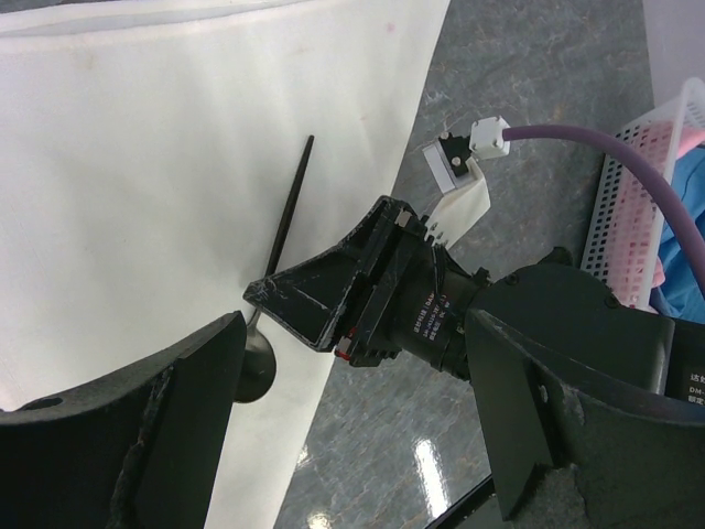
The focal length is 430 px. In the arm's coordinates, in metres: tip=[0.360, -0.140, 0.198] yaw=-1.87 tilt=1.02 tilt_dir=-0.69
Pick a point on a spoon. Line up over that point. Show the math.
Spoon: pixel (256, 380)
Where the gripper would land: (219, 299)
Gap right in the image ~ 0.022 m
Gap up in the image ~ -0.058 m
Image right, in the arm's axes = (cos(yaw), sin(yaw)) = (cos(-1.87), sin(-1.87)) = (-0.295, -0.956)
Image up, in the arm's axes = (-sin(yaw), cos(yaw)) = (0.956, -0.295)
Move = gap right * image right + gap up * image up = 0.022 * (-0.295, -0.956) + (-0.058) * (0.956, -0.295) = (-0.062, -0.004) m
New position = tip + move = (0.360, -0.140) + (-0.062, -0.004) = (0.298, -0.144) m
Distance to move = sqrt((-0.062)**2 + (-0.004)**2) = 0.062 m
Lined up to begin with (within 0.02 m)? 0.062 >= 0.02, so no
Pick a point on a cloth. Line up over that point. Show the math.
Cloth: pixel (158, 120)
Where the gripper would land: (219, 299)
Gap right in the image ~ -0.042 m
Gap up in the image ~ 0.120 m
Image right, in the arm's axes = (cos(yaw), sin(yaw)) = (cos(-1.87), sin(-1.87)) = (-0.295, -0.956)
Image up, in the arm's axes = (-sin(yaw), cos(yaw)) = (0.956, -0.295)
Move = gap right * image right + gap up * image up = -0.042 * (-0.295, -0.956) + 0.120 * (0.956, -0.295) = (0.127, 0.005) m
New position = tip + move = (0.360, -0.140) + (0.127, 0.005) = (0.487, -0.135) m
Distance to move = sqrt(0.127**2 + 0.005**2) = 0.127 m
Lined up to begin with (within 0.02 m)? 0.127 >= 0.02, so no
